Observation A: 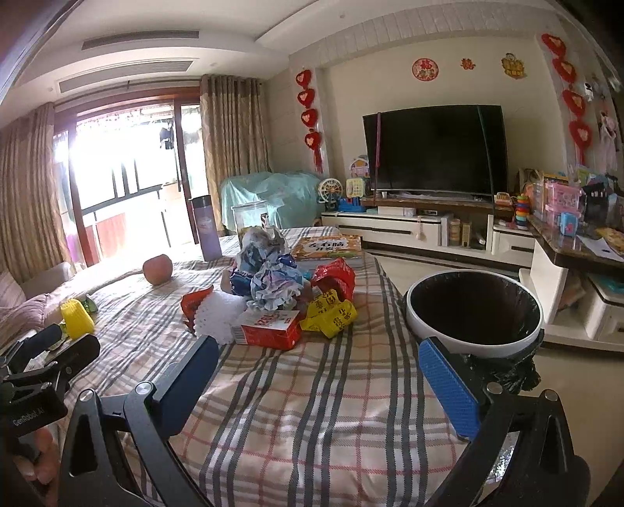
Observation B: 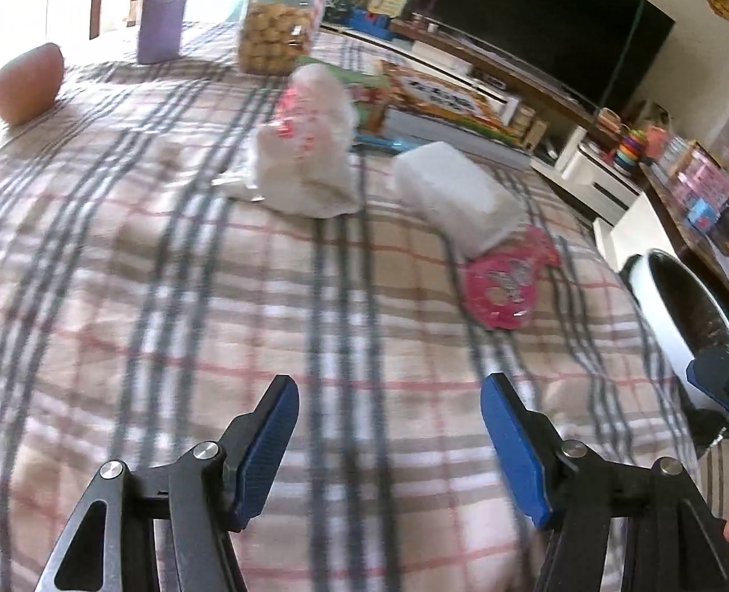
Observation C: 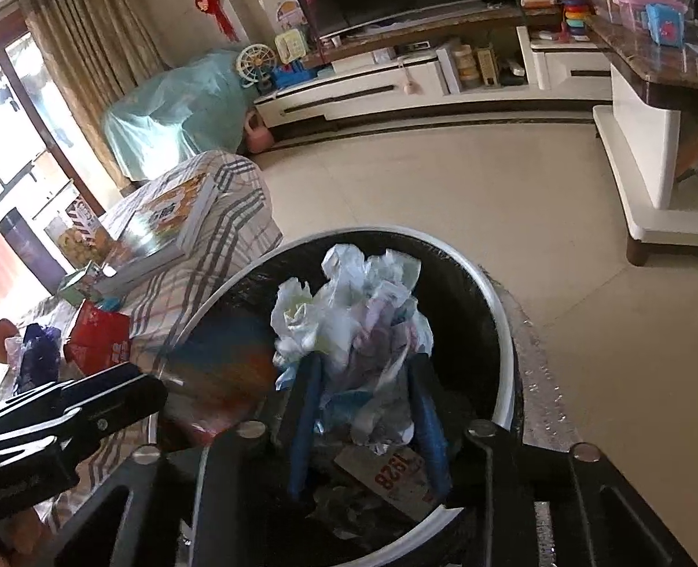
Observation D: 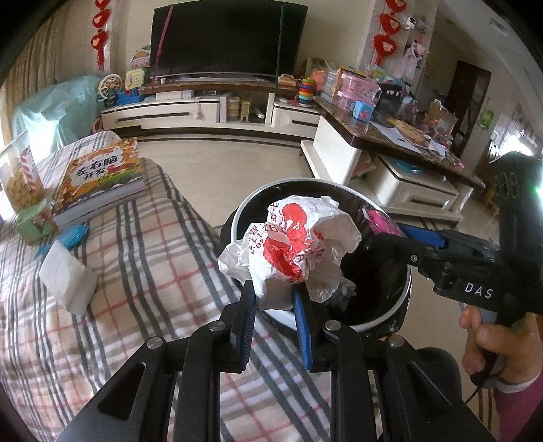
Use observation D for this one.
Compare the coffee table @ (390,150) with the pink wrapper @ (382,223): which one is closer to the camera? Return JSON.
{"answer": "pink wrapper"}
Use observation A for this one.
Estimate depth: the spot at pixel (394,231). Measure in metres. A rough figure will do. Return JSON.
{"answer_m": 1.80}
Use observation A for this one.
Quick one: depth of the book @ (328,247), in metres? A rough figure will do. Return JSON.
{"answer_m": 0.55}
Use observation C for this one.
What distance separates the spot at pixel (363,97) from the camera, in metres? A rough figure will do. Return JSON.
{"answer_m": 1.53}
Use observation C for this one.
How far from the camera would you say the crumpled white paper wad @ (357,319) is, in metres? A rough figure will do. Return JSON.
{"answer_m": 0.12}
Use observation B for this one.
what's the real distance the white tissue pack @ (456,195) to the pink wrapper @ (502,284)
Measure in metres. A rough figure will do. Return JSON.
{"answer_m": 0.06}
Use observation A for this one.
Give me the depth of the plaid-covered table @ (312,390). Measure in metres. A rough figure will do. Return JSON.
{"answer_m": 0.21}
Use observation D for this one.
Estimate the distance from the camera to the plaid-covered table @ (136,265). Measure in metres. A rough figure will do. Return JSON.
{"answer_m": 0.17}
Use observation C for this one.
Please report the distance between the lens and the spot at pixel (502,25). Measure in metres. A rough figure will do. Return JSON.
{"answer_m": 1.01}
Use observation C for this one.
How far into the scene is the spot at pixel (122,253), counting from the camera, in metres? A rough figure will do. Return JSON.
{"answer_m": 0.39}
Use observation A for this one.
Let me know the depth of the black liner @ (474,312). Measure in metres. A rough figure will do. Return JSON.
{"answer_m": 0.33}
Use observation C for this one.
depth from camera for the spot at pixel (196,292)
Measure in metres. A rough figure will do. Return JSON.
{"answer_m": 0.29}
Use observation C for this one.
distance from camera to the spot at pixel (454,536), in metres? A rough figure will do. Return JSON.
{"answer_m": 0.10}
